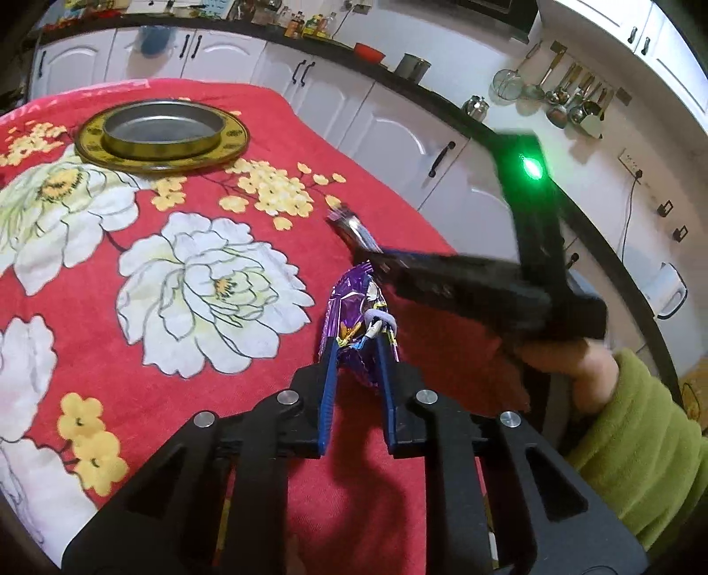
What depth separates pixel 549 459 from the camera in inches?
1.81

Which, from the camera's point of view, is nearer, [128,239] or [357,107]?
[128,239]

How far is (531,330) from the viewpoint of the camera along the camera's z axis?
0.114 meters

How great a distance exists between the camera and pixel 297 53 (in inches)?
35.08

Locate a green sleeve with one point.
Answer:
[636, 442]

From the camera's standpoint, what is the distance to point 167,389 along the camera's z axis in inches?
3.51

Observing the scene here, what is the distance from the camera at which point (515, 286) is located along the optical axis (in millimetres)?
107

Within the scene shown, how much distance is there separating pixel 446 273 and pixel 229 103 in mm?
381

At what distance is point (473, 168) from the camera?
2.108 ft

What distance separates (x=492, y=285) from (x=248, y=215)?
0.166 m

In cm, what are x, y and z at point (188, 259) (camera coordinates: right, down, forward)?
(-9.5, -1.3, 13.6)

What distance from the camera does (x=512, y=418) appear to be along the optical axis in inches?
2.52

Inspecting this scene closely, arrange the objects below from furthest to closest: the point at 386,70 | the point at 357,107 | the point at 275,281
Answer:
the point at 357,107 > the point at 386,70 > the point at 275,281

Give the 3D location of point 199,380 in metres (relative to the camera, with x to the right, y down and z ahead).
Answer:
(-0.068, 0.043, 0.100)

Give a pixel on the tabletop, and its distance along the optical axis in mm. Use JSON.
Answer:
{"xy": [177, 397], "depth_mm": 90}

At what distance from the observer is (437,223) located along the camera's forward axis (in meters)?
0.763

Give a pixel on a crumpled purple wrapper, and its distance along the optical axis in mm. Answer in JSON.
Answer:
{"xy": [354, 319], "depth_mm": 135}

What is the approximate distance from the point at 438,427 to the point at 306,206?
20.1cm

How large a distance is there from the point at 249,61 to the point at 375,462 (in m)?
1.628

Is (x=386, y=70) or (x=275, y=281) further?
(x=386, y=70)
